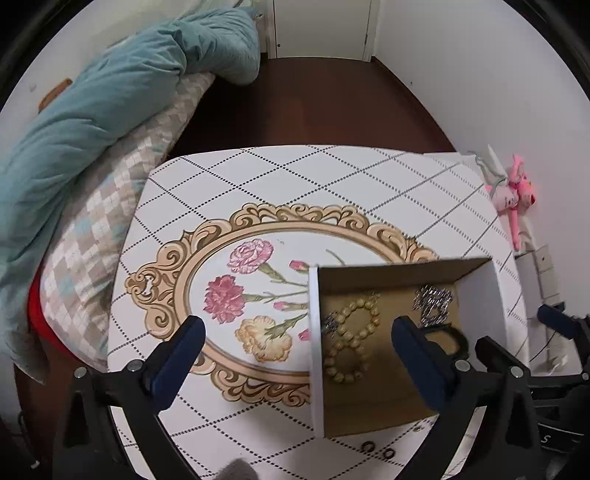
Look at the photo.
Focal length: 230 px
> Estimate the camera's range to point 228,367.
18.8 cm.
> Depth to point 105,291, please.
22.9 cm.
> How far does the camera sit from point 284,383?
18.3 cm.
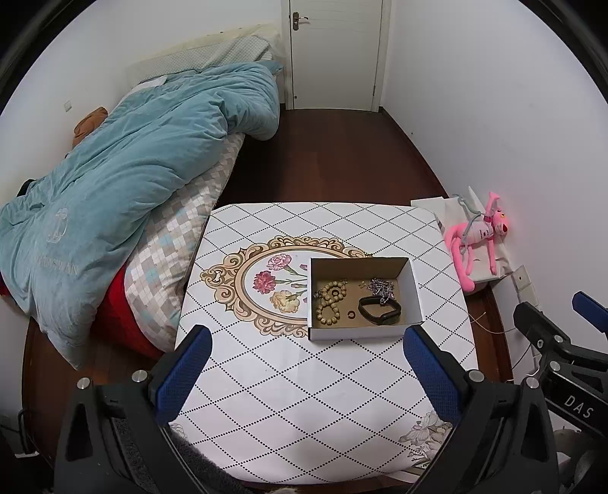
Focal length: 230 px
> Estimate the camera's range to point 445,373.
6.9 cm.
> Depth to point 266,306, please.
41.0 cm.
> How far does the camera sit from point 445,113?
95.7 cm.
